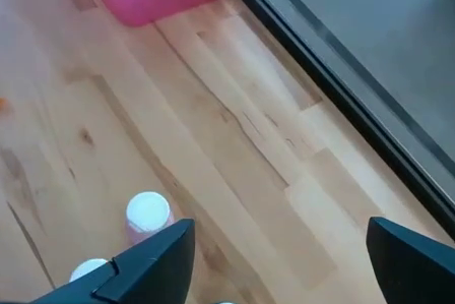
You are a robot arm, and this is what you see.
Still short of the black frame rail seen at [362, 130] after the jaws advance 6 inches straight ahead? Write 1 for yes and 0 for no. 1
teleop check: sideways distance from claw to the black frame rail seen at [362, 130], in inches? Count right as positive. 4.6
